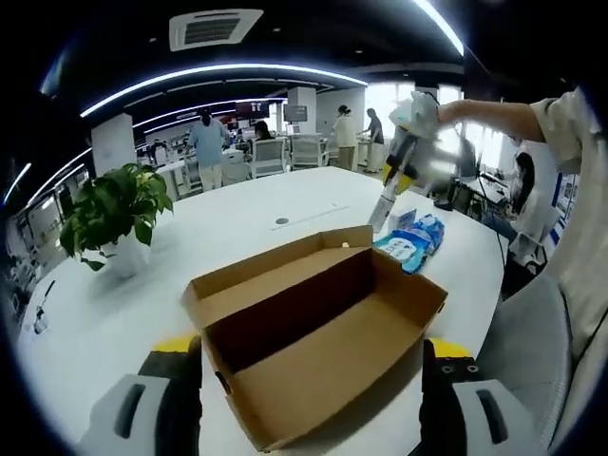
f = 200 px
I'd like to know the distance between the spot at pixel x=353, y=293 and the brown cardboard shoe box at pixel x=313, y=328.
about 0.096 metres

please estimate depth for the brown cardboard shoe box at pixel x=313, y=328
about 0.297 metres

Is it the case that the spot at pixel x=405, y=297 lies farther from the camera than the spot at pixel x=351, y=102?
no

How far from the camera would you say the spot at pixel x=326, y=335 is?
about 0.285 metres

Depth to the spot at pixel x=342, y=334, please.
about 0.286 metres

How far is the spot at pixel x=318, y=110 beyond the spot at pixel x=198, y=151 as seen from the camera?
about 3.070 metres

